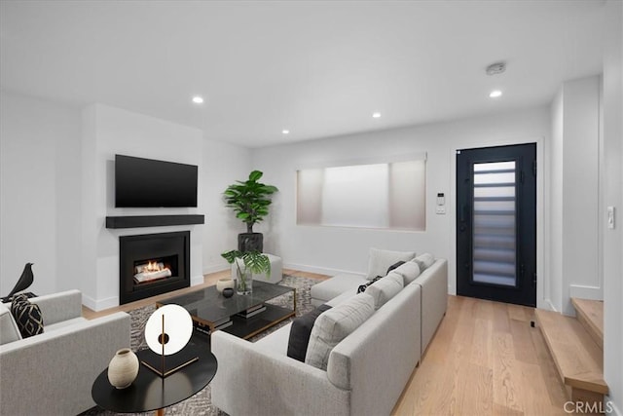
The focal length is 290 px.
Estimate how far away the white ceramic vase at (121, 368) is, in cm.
129.9
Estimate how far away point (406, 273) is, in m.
2.670
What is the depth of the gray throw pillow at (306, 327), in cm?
159.6
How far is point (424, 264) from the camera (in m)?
3.184
